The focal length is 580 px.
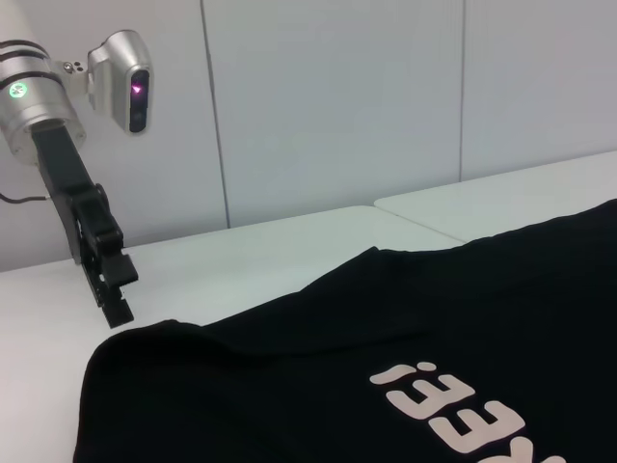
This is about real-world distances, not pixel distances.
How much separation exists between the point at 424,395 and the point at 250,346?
0.144 metres

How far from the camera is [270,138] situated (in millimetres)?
817

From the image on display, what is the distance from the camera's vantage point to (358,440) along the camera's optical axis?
348 mm

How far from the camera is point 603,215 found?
73.8 centimetres

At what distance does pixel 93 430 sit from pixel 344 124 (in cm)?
59.3

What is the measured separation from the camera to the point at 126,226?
2.541ft

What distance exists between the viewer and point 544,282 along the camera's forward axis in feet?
1.822

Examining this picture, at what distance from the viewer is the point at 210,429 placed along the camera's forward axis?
362 millimetres

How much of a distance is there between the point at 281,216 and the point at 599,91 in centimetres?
61.2

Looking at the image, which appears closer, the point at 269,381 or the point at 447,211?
the point at 269,381

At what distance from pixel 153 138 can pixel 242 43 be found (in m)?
0.169

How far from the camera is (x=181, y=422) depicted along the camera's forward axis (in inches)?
14.52

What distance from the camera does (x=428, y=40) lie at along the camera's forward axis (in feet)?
2.851

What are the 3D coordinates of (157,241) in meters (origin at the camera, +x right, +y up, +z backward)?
(-0.212, -0.012, -0.794)

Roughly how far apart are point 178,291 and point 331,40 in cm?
42.3

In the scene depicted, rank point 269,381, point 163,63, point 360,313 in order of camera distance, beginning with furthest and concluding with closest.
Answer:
point 163,63 → point 360,313 → point 269,381

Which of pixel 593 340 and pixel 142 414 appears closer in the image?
pixel 142 414

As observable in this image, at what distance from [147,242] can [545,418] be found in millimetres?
573

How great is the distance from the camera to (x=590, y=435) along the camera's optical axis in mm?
342

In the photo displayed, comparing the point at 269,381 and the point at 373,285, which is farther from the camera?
the point at 373,285

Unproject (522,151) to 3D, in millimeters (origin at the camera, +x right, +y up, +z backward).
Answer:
(353, 137, -999)

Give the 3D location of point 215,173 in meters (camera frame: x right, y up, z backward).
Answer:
(-0.136, 0.082, -0.801)

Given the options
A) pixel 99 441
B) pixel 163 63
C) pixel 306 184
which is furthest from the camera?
pixel 306 184
